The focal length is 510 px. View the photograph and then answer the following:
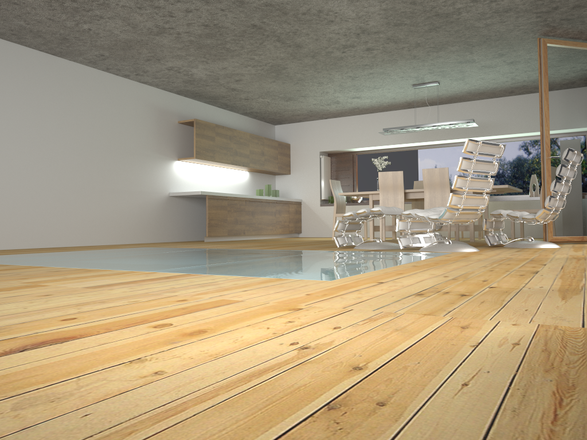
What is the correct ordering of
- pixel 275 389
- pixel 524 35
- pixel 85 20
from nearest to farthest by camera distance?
pixel 275 389, pixel 85 20, pixel 524 35

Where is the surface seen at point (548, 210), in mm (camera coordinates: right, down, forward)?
(2535, 58, 5056)

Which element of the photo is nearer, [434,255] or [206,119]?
[434,255]

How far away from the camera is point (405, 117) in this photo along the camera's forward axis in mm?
9705

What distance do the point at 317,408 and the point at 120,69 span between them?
7.18 meters

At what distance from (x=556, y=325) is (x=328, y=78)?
267 inches

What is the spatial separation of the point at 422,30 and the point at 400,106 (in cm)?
376

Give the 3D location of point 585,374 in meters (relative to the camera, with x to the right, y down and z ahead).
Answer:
(0.47, 0.28, 0.83)

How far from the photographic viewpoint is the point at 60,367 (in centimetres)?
90

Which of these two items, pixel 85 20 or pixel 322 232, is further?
pixel 322 232

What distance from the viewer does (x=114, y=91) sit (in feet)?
24.0

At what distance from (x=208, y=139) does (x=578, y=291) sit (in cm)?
730

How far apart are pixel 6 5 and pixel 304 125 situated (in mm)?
6544

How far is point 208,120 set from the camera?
9.17 metres

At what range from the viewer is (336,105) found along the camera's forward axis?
931 centimetres

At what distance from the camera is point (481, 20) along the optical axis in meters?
5.50

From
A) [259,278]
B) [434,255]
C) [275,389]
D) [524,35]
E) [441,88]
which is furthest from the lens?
[441,88]

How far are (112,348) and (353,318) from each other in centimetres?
61

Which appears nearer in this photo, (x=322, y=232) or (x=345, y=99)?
(x=345, y=99)

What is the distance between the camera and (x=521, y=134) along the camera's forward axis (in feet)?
28.8

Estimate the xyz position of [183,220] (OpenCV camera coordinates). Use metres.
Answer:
(-1.84, 0.26, 8.52)

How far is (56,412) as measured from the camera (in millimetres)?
679

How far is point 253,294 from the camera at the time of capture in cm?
184
